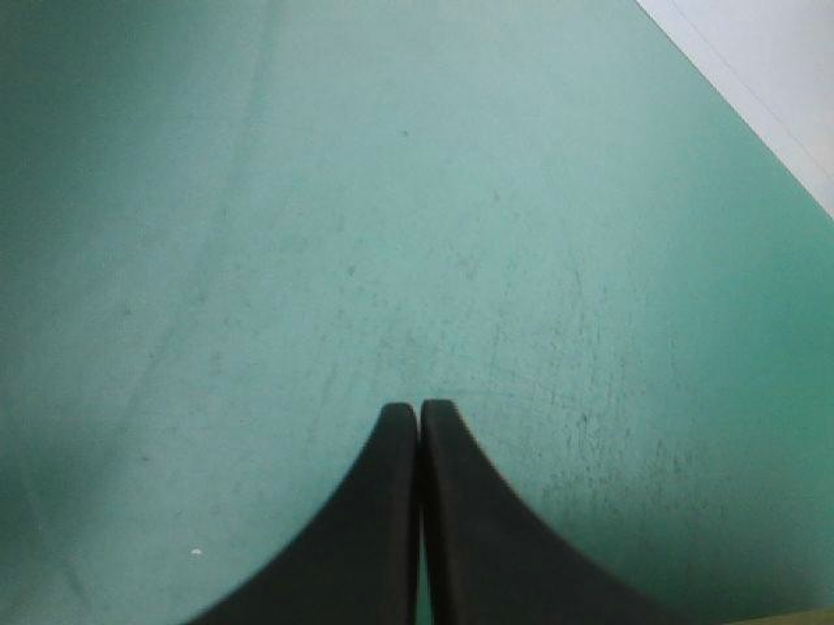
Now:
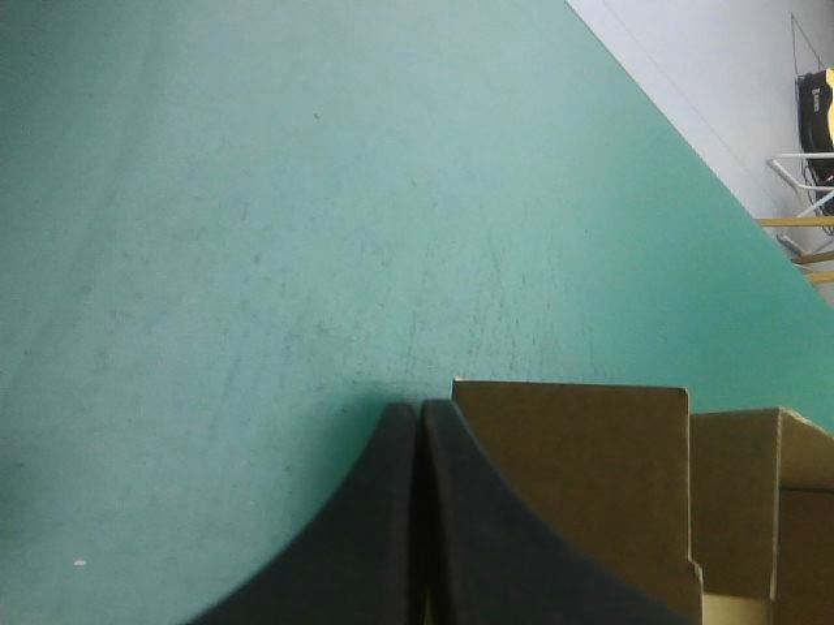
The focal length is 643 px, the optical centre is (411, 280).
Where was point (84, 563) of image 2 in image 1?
[199, 552]
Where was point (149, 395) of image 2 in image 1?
[256, 397]
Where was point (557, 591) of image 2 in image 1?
on the gripper
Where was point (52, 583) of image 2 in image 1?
[172, 571]
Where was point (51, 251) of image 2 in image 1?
[173, 262]
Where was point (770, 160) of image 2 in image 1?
out of view
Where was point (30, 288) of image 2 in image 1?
[156, 296]
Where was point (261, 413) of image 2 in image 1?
[355, 417]
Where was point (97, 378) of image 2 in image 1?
[212, 380]
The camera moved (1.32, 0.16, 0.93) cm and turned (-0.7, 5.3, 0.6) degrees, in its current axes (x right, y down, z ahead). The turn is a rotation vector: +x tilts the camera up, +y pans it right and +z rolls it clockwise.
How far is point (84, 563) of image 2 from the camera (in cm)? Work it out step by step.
Match in image 1: (199, 552)
Lens distortion: small
Without the rotation = (199, 552) rotated by (0.7, -5.3, -0.6) degrees = (135, 555)
Shift in x = 135 - 84 = 51 px
Pixels from centre = 135 - 411 = -276 px
Depth = (focal length * move right - pixels from centre * move ahead) / shift = (643 * 1.32 - (-276) * 0.93) / 51 = (848.76 - (-256.68)) / 51 = 1105.44 / 51 = 21.7 cm
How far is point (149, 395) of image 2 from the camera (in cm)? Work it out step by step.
Match in image 1: (256, 397)
Lens distortion: small
Without the rotation = (256, 397) rotated by (0.7, -5.3, -0.6) degrees = (193, 394)
Shift in x = 193 - 149 = 44 px
Pixels from centre = 193 - 411 = -218 px
Depth = (focal length * move right - pixels from centre * move ahead) / shift = (643 * 1.32 - (-218) * 0.93) / 44 = (848.76 - (-202.74)) / 44 = 1051.5 / 44 = 23.9 cm
